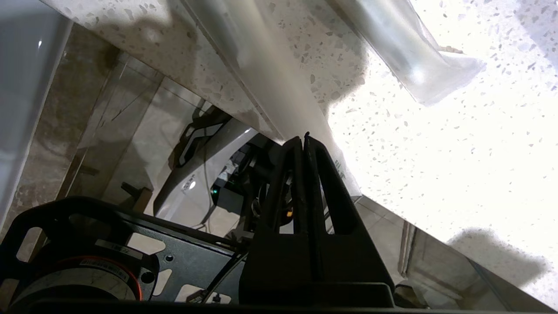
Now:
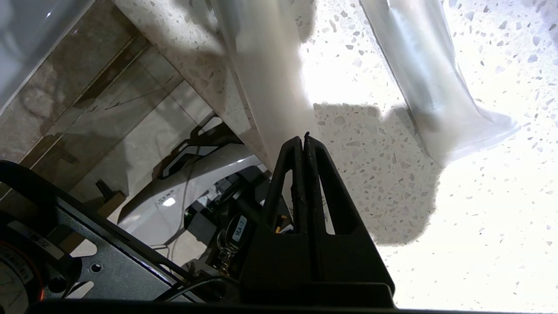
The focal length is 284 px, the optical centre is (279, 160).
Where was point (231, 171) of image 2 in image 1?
[242, 143]
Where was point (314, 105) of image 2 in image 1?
[312, 89]
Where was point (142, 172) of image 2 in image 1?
[159, 165]
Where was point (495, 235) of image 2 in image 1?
[485, 151]
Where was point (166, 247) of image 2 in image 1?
[204, 225]
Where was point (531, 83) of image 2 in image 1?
[490, 20]
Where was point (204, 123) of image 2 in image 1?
[201, 104]
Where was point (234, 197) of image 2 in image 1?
[251, 165]
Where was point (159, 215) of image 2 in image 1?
[188, 199]
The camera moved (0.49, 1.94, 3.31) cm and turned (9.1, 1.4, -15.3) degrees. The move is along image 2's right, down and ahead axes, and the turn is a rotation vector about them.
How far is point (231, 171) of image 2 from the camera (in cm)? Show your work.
Match in image 1: (242, 143)
Lens distortion: small
With the camera's turn undone = (242, 143) rotated by (-9.1, -1.4, 15.3) degrees = (235, 178)
Parallax in y = 178 - 171 = 7 px, too small to triangulate
Estimated depth ≈ 85.8 cm
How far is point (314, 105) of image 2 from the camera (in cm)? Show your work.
Match in image 1: (312, 89)
Lens distortion: small
With the camera's turn undone = (312, 89) rotated by (-9.1, -1.4, 15.3) degrees = (316, 145)
Parallax in y = 145 - 105 = 40 px
Pixels from centre = 145 - 160 = -15 px
Depth = (focal length · move down - pixels from centre · move ahead) / parallax = (284 · 1.94 - (-15) · 3.31) / 40 = (550.96 - (-49.65)) / 40 = 600.61 / 40 = 15.0 cm
